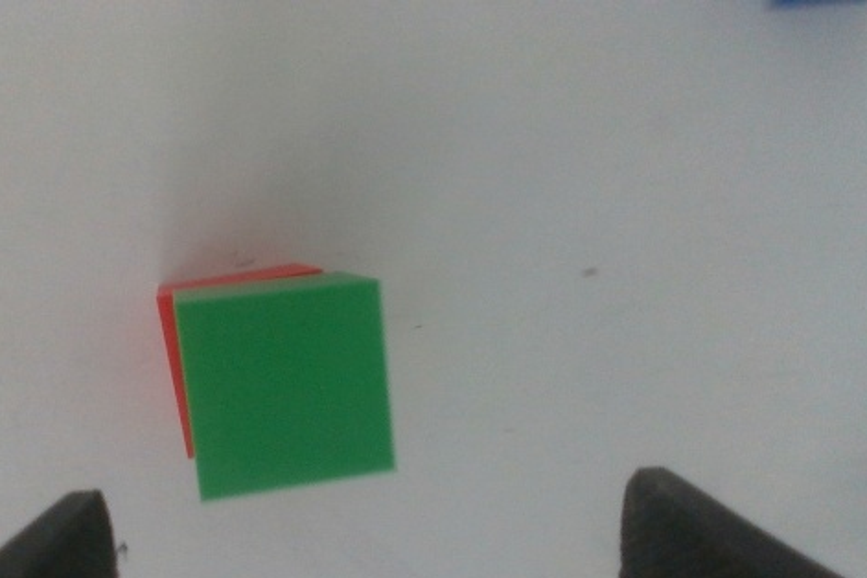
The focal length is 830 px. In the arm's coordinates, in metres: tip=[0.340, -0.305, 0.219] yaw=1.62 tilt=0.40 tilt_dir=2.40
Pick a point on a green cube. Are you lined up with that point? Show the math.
Green cube: pixel (288, 383)
Going straight down, the gripper lands at: (283, 450)
Gap right in the picture ≈ 0.002 m
Gap up in the picture ≈ 0.015 m
Picture right, in the arm's axes = (cos(yaw), sin(yaw)) = (cos(1.62), sin(1.62)) = (-0.049, 0.999)
Picture up, in the arm's axes = (-sin(yaw), cos(yaw)) = (-0.999, -0.049)
Move = gap right × picture right + gap up × picture up = 0.002 × (-0.049, 0.999) + 0.015 × (-0.999, -0.049) = (-0.015, 0.001) m
Goal = tip + move = (0.340, -0.305) + (-0.015, 0.001) = (0.325, -0.304) m
Distance to move = √((-0.015)² + 0.001²) = 0.015 m
Lined up (within 0.02 m)? 0.015 < 0.02, so yes
